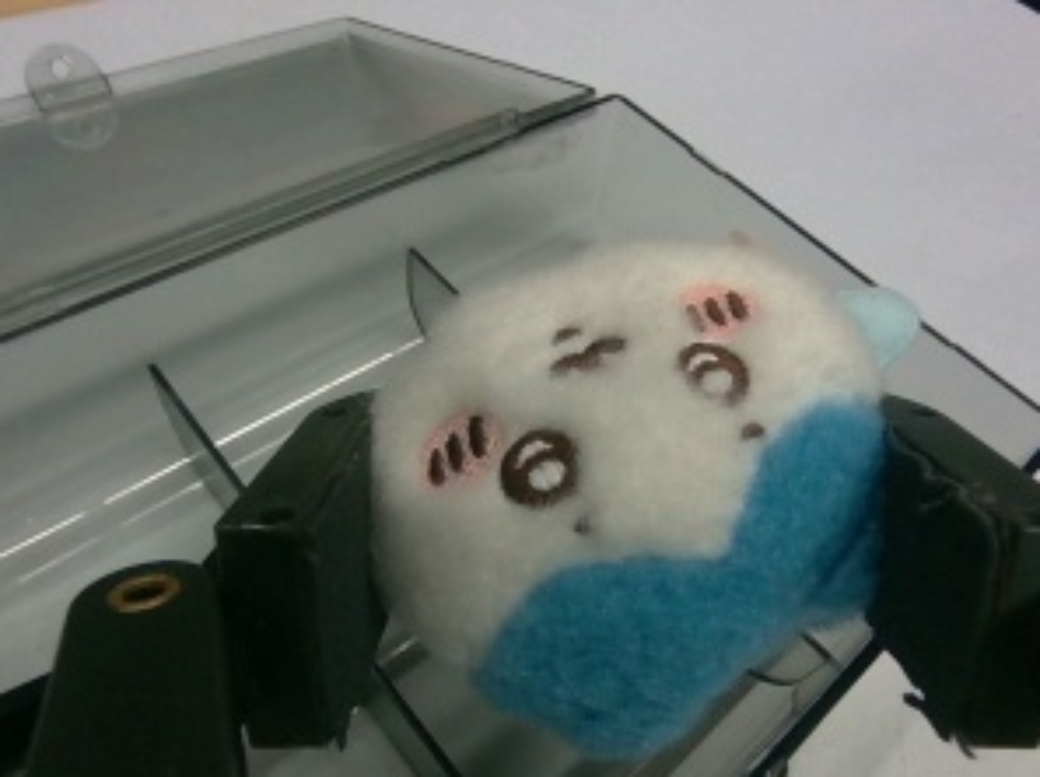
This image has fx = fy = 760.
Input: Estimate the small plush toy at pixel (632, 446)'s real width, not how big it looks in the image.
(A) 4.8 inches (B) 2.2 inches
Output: (B)
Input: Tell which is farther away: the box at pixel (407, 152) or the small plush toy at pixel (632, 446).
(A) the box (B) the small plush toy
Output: (A)
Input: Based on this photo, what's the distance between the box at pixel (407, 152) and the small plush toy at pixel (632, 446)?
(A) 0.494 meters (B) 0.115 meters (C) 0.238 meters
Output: (B)
